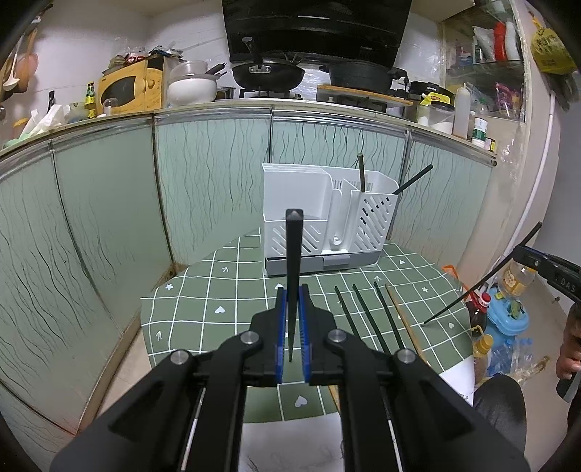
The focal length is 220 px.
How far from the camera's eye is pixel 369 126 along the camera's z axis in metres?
0.61

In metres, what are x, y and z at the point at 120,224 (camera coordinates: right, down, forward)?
(-0.554, -0.051, 0.577)

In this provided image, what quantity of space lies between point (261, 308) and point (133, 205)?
0.63 m

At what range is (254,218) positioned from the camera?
80.6cm

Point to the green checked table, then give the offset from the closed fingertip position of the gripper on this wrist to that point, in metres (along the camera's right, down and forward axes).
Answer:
(218, 291), offset (-0.119, 0.050, 0.223)

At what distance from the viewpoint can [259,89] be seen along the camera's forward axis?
782 millimetres

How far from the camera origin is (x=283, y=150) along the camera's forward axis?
674mm

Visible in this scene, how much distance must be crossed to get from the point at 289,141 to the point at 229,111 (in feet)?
0.74

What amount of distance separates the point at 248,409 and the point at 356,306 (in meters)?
0.23

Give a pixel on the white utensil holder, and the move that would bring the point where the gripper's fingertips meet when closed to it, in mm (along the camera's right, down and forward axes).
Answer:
(327, 225), offset (64, -60, 249)

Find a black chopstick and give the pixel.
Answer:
(292, 261)

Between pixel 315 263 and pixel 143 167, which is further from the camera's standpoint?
pixel 143 167

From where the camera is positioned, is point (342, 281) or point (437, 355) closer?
point (437, 355)

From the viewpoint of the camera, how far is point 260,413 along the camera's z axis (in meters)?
0.19

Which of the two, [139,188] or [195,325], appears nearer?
[195,325]

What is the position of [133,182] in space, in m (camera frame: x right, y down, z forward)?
(-0.538, -0.199, 0.610)

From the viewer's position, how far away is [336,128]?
624mm

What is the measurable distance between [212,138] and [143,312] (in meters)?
0.59

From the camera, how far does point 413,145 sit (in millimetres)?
603

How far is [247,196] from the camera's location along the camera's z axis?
76.6 centimetres
